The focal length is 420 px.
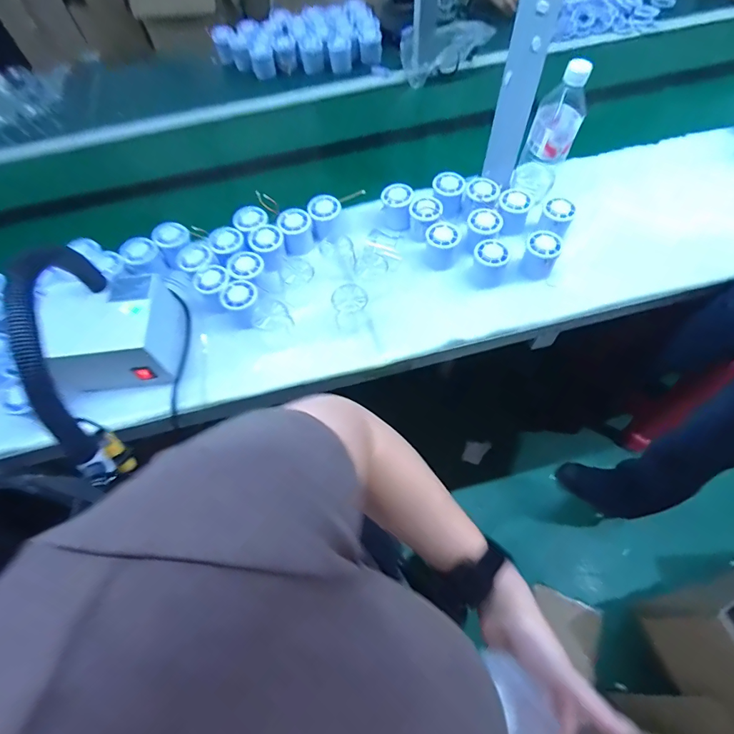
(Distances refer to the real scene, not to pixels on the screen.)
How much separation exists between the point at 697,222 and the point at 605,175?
216 millimetres

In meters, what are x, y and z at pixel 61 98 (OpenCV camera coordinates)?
(-0.768, -0.674, 1.052)

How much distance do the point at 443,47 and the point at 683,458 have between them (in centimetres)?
103.2

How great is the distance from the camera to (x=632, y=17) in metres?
1.095

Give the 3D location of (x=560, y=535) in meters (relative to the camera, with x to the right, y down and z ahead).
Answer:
(0.570, 0.494, 1.229)

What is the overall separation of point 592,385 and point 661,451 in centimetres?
47.7

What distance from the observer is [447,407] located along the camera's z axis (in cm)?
127.7

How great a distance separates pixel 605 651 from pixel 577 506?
0.362 meters

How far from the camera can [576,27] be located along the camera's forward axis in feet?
3.537

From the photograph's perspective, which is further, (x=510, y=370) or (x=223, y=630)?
(x=510, y=370)

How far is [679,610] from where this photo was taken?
3.452 feet

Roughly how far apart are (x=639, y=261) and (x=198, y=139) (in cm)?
113.9

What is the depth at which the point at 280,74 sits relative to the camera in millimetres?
1093

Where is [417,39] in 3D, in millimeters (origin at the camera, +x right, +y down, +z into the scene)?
(118, -765, 977)

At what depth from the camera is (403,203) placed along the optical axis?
2.366 ft

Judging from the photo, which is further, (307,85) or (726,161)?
(307,85)

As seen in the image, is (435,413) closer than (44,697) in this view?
No

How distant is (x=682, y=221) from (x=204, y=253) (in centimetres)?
96.9

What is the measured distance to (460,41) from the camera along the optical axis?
0.976 metres

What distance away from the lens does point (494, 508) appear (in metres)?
1.298

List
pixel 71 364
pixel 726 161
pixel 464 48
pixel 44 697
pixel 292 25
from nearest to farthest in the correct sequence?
1. pixel 44 697
2. pixel 71 364
3. pixel 726 161
4. pixel 464 48
5. pixel 292 25

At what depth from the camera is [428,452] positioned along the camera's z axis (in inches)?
50.97

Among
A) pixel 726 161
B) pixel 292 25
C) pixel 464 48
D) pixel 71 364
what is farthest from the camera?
pixel 292 25
